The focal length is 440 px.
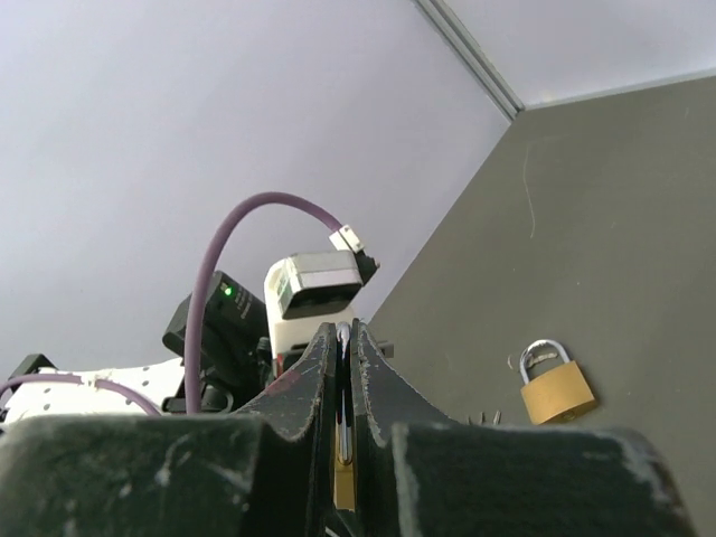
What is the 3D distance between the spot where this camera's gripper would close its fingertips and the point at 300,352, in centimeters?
11.6

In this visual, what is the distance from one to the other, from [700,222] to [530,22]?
44.7 centimetres

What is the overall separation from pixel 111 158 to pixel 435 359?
568mm

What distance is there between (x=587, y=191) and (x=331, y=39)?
1.598 feet

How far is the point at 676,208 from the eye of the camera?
47.9 centimetres

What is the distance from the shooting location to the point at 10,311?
64.3 centimetres

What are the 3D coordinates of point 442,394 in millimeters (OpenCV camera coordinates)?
(111, 161, 576)

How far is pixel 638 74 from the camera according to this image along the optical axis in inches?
25.79

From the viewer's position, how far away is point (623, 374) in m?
0.418

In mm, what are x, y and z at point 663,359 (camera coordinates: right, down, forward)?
(281, 80, 398)

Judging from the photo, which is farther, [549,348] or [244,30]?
[244,30]

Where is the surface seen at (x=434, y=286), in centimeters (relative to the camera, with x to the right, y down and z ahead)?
(12.8, 2.4, 73.0)

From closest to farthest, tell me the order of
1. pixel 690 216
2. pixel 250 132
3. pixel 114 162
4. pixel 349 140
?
pixel 690 216 < pixel 114 162 < pixel 250 132 < pixel 349 140

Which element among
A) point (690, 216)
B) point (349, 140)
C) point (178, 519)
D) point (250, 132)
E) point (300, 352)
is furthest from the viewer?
point (349, 140)

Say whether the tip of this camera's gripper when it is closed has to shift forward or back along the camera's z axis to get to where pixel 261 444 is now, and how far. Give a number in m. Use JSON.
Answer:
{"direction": "back", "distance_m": 0.115}

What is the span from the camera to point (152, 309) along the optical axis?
71.6 cm

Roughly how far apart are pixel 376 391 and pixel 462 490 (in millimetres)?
58

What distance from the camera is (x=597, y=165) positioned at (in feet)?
2.007

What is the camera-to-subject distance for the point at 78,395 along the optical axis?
1.299 ft

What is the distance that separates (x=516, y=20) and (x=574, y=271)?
1.518 ft

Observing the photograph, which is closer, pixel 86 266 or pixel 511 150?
pixel 86 266

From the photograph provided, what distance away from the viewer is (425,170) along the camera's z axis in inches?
33.99

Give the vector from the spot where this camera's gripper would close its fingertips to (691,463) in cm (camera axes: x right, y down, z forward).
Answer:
(26.5, 13.0, 19.0)

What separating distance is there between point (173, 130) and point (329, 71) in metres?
0.281

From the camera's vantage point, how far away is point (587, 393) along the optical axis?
0.418m

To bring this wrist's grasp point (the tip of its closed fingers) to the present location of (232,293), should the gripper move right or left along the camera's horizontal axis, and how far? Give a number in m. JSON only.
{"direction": "left", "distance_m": 0.085}

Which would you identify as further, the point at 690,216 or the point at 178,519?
the point at 690,216
